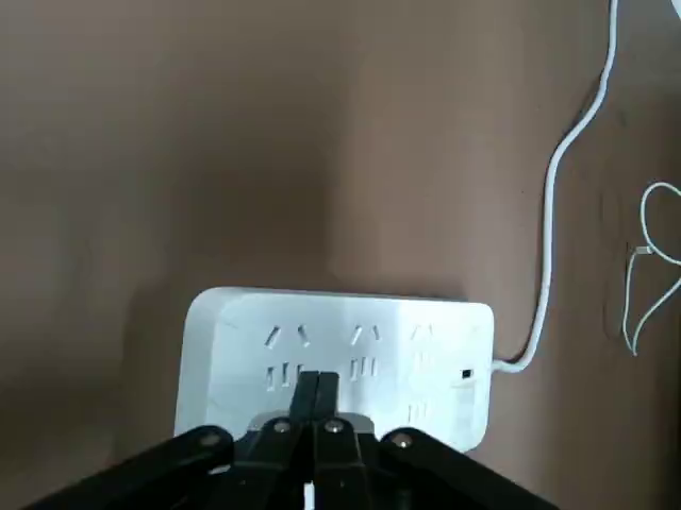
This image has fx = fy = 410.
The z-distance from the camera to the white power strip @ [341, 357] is 17.1 centimetres.
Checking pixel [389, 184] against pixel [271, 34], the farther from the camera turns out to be pixel [389, 184].
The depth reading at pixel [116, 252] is 14.1 centimetres.
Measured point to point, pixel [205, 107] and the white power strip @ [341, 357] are 11.4 centimetres apart.
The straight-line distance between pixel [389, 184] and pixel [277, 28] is 9.7 centimetres.
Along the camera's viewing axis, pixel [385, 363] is 18.9 centimetres out.
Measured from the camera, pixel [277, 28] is 18.4 centimetres away.
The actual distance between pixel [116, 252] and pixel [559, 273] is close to 37.9 centimetres.
